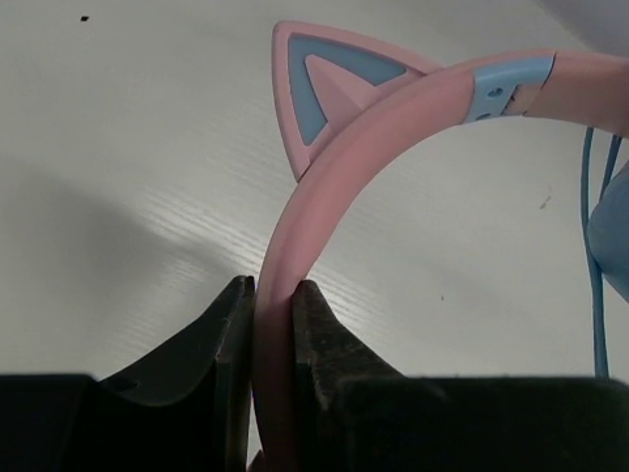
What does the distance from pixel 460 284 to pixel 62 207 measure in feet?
0.88

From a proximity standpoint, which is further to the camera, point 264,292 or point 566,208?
point 566,208

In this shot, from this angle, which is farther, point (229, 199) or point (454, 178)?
point (454, 178)

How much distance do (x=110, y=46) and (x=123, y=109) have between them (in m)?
0.04

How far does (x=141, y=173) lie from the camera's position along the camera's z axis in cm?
27.7

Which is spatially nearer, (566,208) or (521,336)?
(521,336)

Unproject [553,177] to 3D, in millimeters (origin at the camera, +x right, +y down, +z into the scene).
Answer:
(207, -51, 448)

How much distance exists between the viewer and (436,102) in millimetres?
147

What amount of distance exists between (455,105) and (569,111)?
0.04m

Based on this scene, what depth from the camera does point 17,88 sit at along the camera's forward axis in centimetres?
25.3

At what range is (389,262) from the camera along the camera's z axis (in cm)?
34.8

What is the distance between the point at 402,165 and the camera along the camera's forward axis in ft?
1.21

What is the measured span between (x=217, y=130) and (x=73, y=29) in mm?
94

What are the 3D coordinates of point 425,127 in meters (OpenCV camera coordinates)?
(0.032, -0.031, 0.149)

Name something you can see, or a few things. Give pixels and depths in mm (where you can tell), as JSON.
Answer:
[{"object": "pink headband", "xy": [395, 127], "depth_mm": 143}, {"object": "pink cat ear", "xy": [323, 88], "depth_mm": 147}, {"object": "thin cord", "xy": [586, 215]}, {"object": "white bench", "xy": [29, 174], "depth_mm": 249}]

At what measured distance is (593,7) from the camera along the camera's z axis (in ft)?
1.61

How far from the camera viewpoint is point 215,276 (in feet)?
0.94

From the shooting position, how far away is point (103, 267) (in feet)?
0.85
